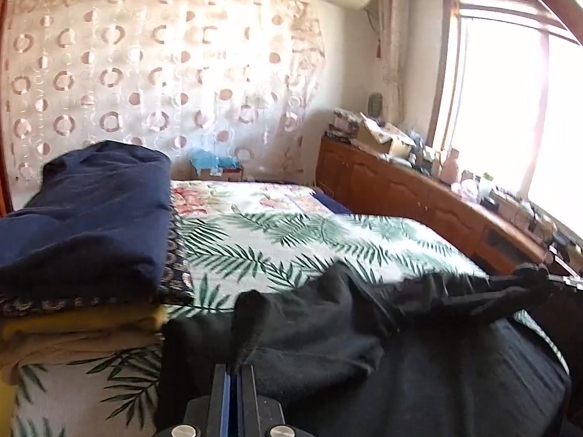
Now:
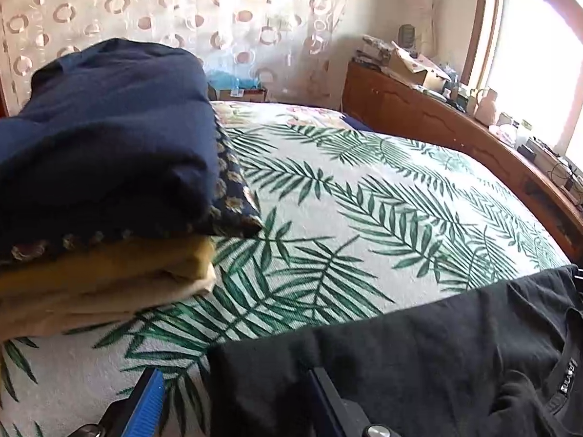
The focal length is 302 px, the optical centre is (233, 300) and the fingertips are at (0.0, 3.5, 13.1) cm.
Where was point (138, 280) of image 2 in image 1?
[115, 329]
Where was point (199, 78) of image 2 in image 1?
[165, 188]
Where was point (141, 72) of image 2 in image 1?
[123, 183]
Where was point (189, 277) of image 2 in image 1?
[149, 330]
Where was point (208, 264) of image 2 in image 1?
[161, 322]
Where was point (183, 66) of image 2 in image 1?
[155, 175]
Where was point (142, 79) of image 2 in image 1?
[123, 191]
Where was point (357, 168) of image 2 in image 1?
[293, 248]
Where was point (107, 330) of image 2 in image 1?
[97, 363]
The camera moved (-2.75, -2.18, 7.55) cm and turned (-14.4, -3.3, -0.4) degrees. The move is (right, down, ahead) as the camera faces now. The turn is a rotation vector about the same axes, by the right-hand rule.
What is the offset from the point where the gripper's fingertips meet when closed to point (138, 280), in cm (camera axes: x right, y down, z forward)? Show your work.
Match in image 1: (115, 329)
Lens distortion: too large to triangulate
Depth by eye ≈ 13.6 cm
Right of the camera ≈ -4.5 cm
Down from the camera ≈ -0.9 cm
Offset = (right, down, depth) - fingertips = (-4.5, -0.9, 13.6) - (0.0, 3.5, 13.1) = (-4.5, -4.4, 0.5) cm
Would the fingertips close on that exact spot? no
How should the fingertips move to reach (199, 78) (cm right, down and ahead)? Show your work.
Match in image 1: (165, 188)
Lens distortion: large, but it has little effect on this depth
With the camera's turn undone = (165, 188) rotated by (14.4, 3.3, 0.4) degrees = (176, 92)
Shift in x = 176 - 199 = -23 px
Pixels from centre = 176 - 233 = -57 px
Depth = (focal length · move right - pixels from centre · move ahead) / shift = (302 · (-2.75) - (-57) · 7.55) / (-23) = (-830.5 - (-430.35)) / (-23) = -400.15 / (-23) = 17.4 cm
Right of the camera ≈ -2.5 cm
Down from the camera ≈ -16.1 cm
Offset = (right, down, depth) - fingertips = (-2.5, -16.1, 17.4) - (0.0, 3.5, 13.1) = (-2.5, -19.6, 4.3) cm
Would the fingertips close on that exact spot? no
